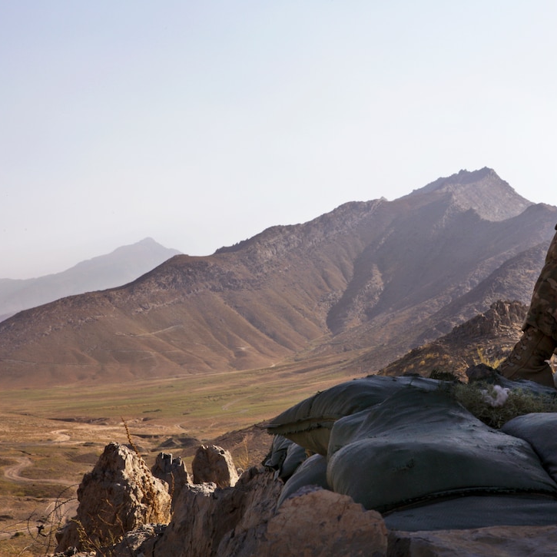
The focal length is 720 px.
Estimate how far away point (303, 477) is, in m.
2.293
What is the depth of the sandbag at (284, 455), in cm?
301.8
